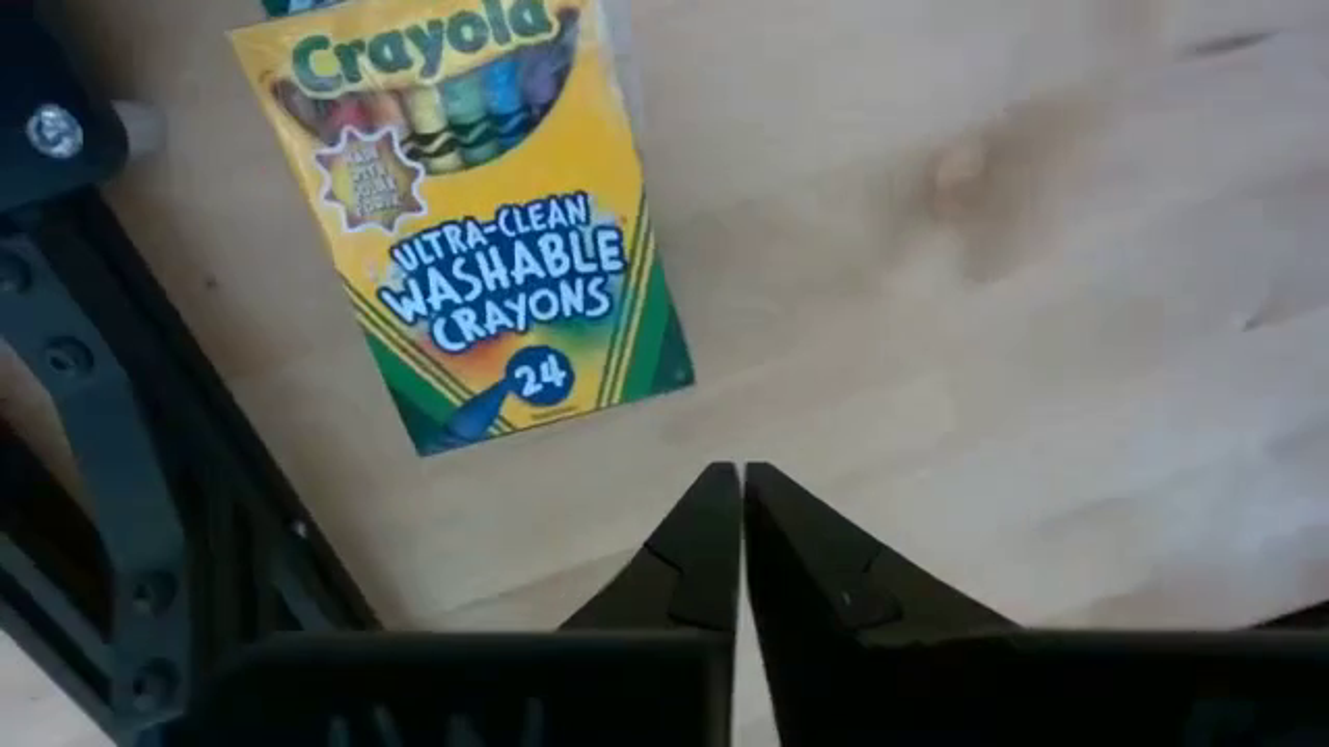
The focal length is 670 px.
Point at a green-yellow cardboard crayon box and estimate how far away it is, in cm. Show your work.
Pixel: (441, 102)
Endpoints: (326, 243), (638, 165)
Size in pixels = sqrt((638 - 326)^2 + (243 - 165)^2) = 322 px
Actual size: about 6.8 cm
Depth = focal length * actual size / size in pixels = 670 * 6.8 / 322 = 14.1 cm
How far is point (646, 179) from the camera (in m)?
0.174
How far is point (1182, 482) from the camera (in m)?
0.238
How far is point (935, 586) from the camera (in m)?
0.065
